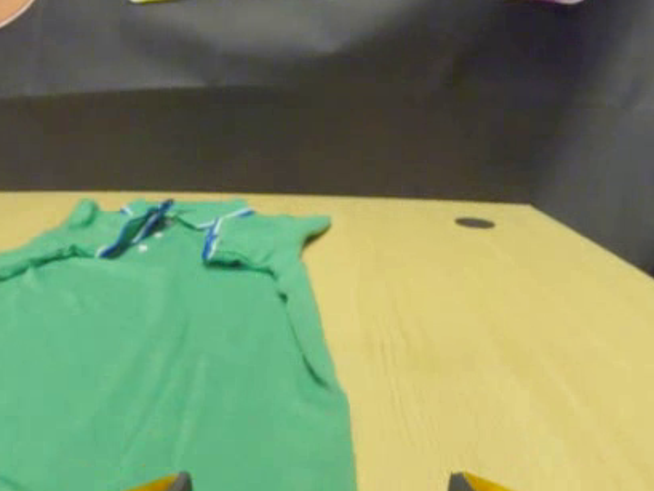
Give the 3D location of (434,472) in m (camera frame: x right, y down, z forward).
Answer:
(0.051, 0.121, 0.215)

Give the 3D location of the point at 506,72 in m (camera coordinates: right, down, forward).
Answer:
(0.269, -0.298, 0.699)

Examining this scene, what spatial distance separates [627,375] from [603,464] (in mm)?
107

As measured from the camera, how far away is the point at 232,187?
2.634 feet

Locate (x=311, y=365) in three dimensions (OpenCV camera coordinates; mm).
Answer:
(-10, 81, 298)

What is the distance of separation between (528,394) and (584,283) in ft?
0.75

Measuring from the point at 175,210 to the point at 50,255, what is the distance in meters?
0.23

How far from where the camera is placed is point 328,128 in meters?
0.75

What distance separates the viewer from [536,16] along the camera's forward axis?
0.66 metres

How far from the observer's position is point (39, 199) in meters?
0.74

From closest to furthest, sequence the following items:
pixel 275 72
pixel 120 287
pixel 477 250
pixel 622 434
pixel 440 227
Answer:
1. pixel 622 434
2. pixel 120 287
3. pixel 477 250
4. pixel 440 227
5. pixel 275 72

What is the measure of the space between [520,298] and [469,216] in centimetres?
30.1

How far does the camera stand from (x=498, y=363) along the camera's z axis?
0.31 m

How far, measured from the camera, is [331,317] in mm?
377

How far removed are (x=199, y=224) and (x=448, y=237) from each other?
29.4 cm

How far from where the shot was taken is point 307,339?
1.080 ft

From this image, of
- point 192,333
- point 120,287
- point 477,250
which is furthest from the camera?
point 477,250

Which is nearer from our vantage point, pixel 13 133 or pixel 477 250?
pixel 477 250

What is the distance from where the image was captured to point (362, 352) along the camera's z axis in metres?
0.33

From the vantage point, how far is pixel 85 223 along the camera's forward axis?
56.7cm

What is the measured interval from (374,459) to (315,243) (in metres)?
0.36

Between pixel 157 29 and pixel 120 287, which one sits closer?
pixel 120 287

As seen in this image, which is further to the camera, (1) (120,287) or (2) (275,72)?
(2) (275,72)
